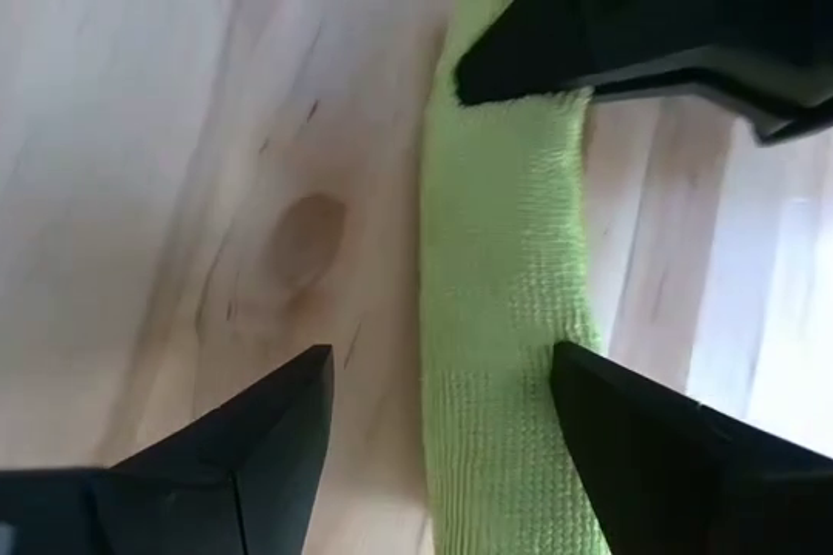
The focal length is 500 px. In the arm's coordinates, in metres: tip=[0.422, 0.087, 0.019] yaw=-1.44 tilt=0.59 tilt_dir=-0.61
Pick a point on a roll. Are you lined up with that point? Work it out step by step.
Roll: pixel (500, 309)
Going straight down, the gripper lands at: (394, 355)
Error right in the image ≈ 0.015 m
Error up in the image ≈ 0.012 m
Image right, in the arm's axes = (cos(yaw), sin(yaw)) = (cos(-1.44), sin(-1.44)) = (0.130, -0.991)
Image up, in the arm's axes = (-sin(yaw), cos(yaw)) = (0.991, 0.130)
Move = error right · image right + error up · image up = 0.015 · (0.130, -0.991) + 0.012 · (0.991, 0.130) = (0.014, -0.013) m
New position = tip + move = (0.422, 0.087) + (0.014, -0.013) = (0.436, 0.074) m
Distance to move = √(0.014² + (-0.013)²) = 0.019 m
Lined up (within 0.02 m)? 0.019 < 0.02, so yes
